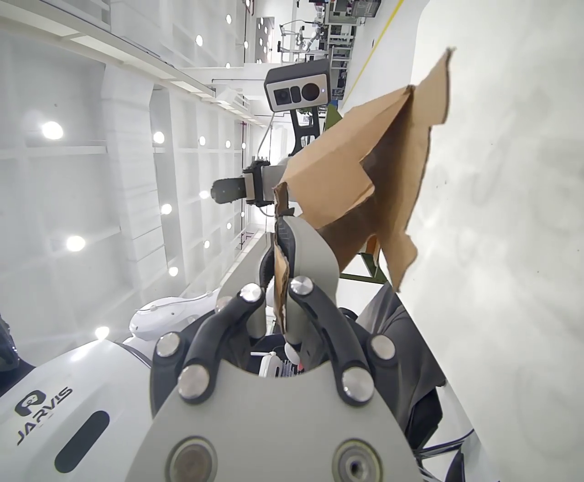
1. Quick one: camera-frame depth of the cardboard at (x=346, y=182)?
around 12.9 cm
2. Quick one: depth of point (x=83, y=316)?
around 312.6 cm
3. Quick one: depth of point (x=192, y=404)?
around 5.0 cm
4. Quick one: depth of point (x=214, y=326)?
around 6.8 cm
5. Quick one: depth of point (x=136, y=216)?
around 372.3 cm
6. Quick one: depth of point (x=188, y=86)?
around 394.7 cm
